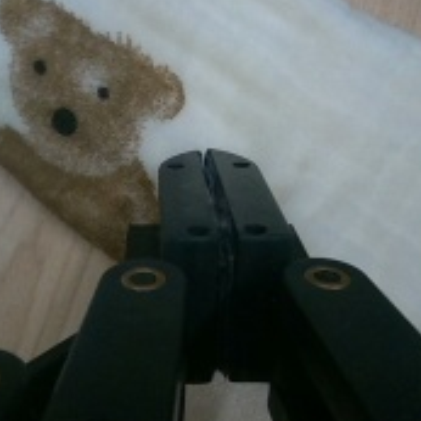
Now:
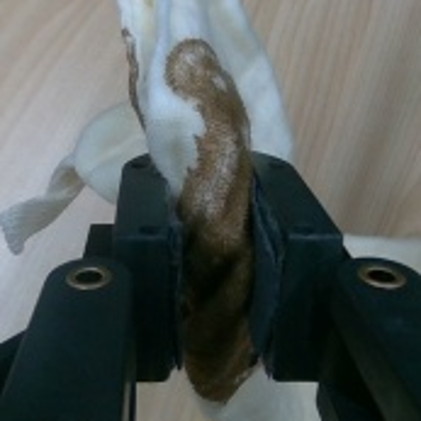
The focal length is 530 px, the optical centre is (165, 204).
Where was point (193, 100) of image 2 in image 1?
moved
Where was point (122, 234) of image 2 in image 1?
on the gripper
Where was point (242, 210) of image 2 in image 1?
moved
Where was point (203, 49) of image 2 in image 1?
moved
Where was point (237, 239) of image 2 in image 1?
moved
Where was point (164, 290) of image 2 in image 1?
on the gripper
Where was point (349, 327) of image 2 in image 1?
on the gripper
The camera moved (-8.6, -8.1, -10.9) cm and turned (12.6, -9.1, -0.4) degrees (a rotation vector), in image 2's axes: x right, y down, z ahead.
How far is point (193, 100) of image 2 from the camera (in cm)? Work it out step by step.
Same point in image 1: it moved, so can't triangulate
Depth by eye: about 9.3 cm
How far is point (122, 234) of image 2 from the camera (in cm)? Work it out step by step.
Same point in image 1: it moves with the camera, so can't triangulate
Depth by eye: about 8.1 cm
